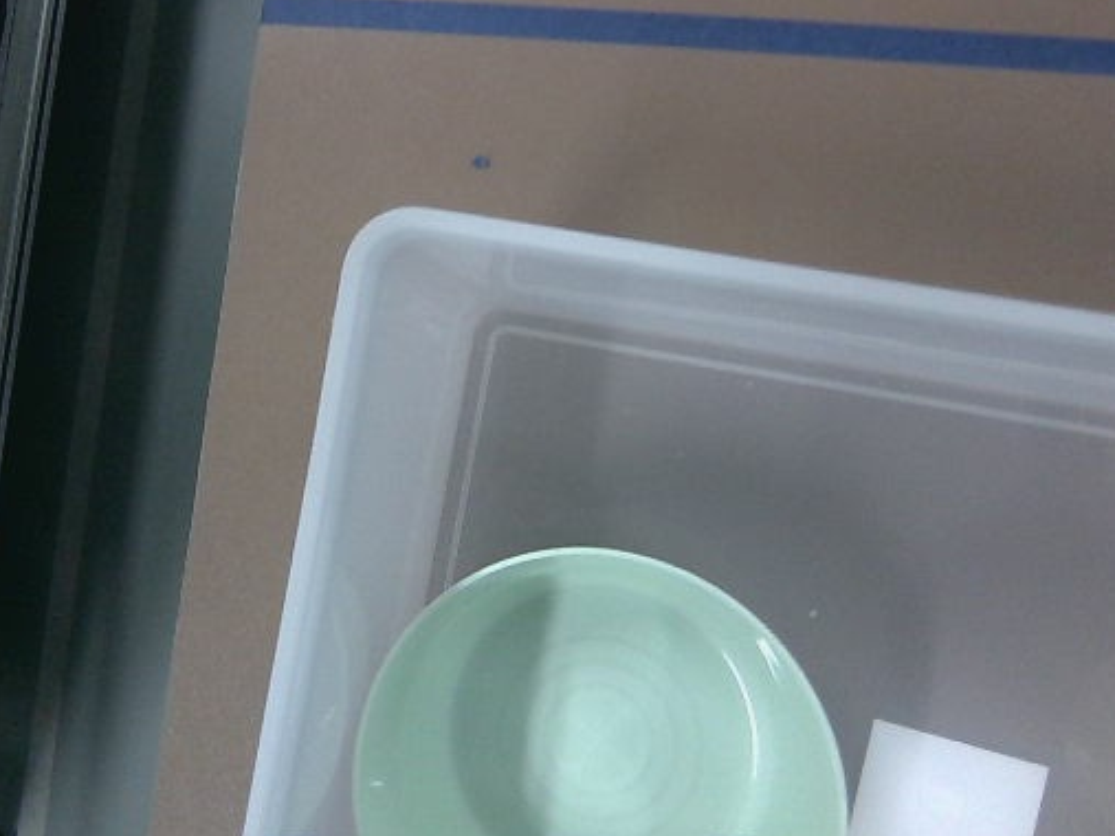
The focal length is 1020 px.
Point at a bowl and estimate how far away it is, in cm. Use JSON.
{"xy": [583, 705], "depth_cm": 29.8}
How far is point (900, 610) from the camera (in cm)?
28.2
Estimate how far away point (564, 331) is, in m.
0.307
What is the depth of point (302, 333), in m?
0.323
